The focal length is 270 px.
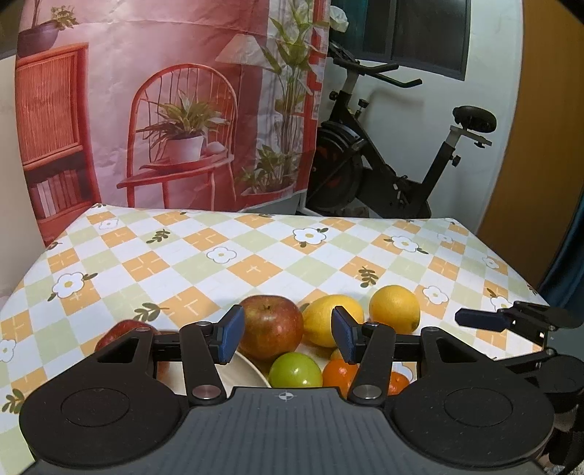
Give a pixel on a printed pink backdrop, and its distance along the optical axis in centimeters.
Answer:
[175, 109], 73.0 centimeters

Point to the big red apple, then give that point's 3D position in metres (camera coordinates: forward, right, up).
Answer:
[271, 326], at (0.229, -0.013, -0.069)

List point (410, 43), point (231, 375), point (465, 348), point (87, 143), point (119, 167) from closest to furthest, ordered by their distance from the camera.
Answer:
point (465, 348), point (231, 375), point (87, 143), point (119, 167), point (410, 43)

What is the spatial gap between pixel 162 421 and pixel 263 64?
3.658 ft

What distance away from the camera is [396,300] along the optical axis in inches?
10.72

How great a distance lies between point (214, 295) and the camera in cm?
32.8

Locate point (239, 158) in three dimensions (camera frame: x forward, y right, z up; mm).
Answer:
(1032, -183, 348)

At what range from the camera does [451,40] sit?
0.983m

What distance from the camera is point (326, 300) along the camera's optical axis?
0.879 feet

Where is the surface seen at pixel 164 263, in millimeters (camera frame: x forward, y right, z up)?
(367, -175, -24)

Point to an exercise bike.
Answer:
(389, 190)

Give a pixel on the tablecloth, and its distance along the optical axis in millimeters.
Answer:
(255, 252), 416 millimeters

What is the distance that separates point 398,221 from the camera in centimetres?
56.8

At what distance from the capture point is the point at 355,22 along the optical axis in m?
1.347

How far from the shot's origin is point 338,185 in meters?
1.441

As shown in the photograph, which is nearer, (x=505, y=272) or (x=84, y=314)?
(x=84, y=314)

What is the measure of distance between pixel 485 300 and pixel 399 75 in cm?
139.6

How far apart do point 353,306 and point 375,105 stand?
4.967ft

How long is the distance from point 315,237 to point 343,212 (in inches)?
45.01

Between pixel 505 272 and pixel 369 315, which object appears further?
pixel 505 272

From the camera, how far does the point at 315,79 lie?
3.681 ft
